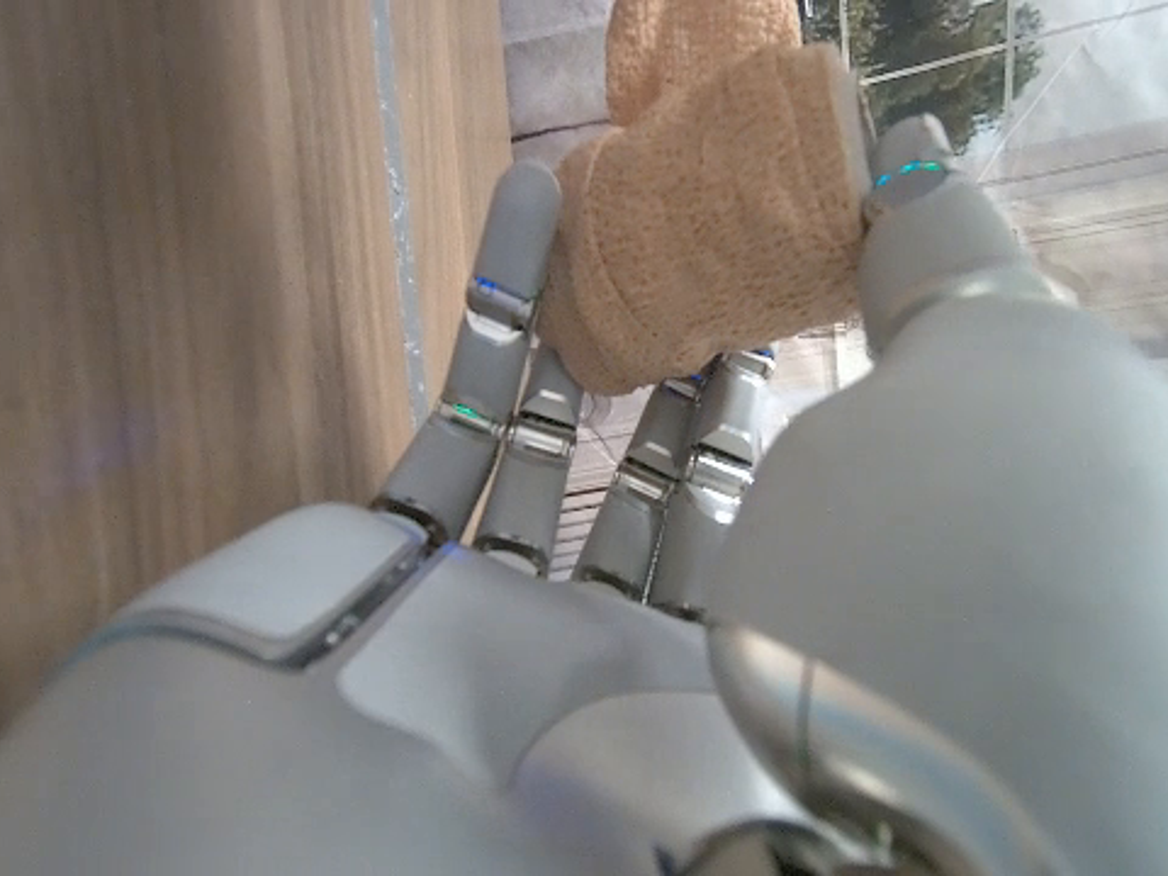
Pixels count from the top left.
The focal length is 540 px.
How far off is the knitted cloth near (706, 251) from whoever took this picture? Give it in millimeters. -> 102 mm
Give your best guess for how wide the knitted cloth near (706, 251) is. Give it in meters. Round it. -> 0.06 m
